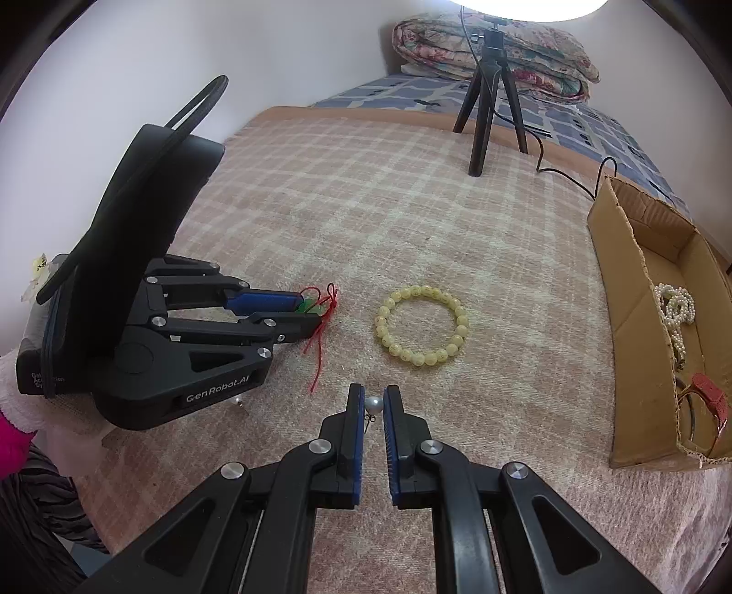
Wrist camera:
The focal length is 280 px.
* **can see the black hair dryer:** 0.
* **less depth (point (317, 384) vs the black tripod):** point (317, 384)
